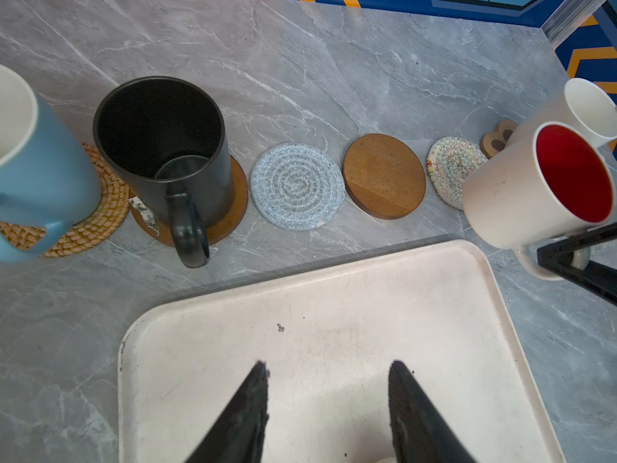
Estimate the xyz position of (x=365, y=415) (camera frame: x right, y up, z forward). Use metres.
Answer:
(0.054, -0.160, 0.254)

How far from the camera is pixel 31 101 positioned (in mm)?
180

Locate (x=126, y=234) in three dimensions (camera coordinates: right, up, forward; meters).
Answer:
(-0.171, -0.002, 0.272)

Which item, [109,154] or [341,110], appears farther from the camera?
[341,110]

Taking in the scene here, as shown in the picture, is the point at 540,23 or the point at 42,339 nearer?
the point at 42,339

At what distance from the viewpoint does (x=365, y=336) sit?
275 mm

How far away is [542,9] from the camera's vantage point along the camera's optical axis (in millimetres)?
516

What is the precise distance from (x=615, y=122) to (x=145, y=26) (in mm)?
586

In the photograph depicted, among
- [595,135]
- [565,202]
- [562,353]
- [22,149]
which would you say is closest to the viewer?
[22,149]

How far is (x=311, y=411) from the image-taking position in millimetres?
249

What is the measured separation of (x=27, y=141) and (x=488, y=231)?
33.6 centimetres

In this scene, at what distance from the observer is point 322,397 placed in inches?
9.98

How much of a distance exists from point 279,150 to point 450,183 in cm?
22.7

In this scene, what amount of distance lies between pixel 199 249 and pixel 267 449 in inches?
6.62

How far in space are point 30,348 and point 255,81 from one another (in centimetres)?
32.9

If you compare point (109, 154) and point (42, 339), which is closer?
point (109, 154)

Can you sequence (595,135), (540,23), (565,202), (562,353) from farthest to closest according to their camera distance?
1. (540,23)
2. (562,353)
3. (595,135)
4. (565,202)

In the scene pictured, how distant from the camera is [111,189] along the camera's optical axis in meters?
0.277

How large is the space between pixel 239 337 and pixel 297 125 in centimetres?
23.7

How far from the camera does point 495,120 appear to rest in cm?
40.9

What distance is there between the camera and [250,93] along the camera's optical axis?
345 mm

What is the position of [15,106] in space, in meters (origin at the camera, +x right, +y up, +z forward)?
(-0.207, 0.083, 0.207)

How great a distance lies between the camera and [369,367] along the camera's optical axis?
26.7 cm
